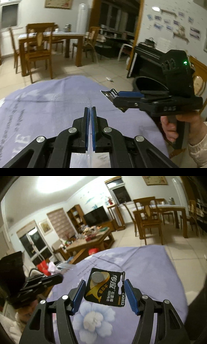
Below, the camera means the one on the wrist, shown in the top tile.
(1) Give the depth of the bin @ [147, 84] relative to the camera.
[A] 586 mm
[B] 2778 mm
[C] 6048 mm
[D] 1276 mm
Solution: [A] 586 mm
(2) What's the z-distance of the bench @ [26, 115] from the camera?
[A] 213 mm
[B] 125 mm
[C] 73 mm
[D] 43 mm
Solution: [A] 213 mm
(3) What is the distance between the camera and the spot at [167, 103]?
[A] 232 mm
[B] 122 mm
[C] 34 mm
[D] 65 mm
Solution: [B] 122 mm
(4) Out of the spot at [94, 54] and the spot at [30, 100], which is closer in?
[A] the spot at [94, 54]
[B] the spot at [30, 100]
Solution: [B] the spot at [30, 100]
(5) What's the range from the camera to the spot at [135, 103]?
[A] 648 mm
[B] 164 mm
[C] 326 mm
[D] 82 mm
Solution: [B] 164 mm
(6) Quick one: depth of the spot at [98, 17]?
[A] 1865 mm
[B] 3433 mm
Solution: [B] 3433 mm
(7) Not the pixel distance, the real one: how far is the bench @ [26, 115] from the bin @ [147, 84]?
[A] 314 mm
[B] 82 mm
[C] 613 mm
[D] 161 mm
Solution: [C] 613 mm
